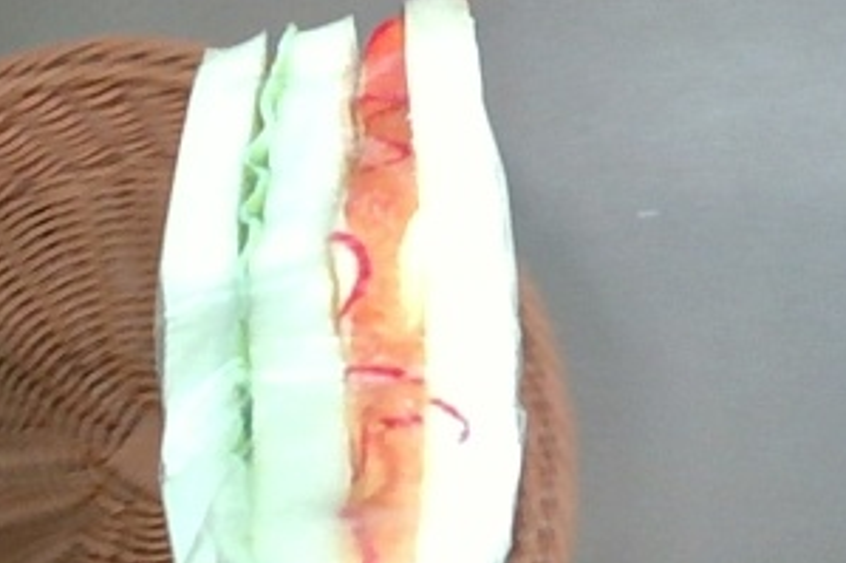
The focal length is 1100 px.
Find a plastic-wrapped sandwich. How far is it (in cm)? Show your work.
Position in the image: (340, 287)
Edge pixels: (165, 455), (519, 455)
Apparent span = 519 - 165 = 354 px
Physical span ~ 4.3 cm
Depth = focal length * physical span / apparent span = 1100 * 4.3 / 354 = 13.4 cm
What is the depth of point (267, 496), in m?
0.127
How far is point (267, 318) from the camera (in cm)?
13.4
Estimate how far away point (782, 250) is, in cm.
41.3
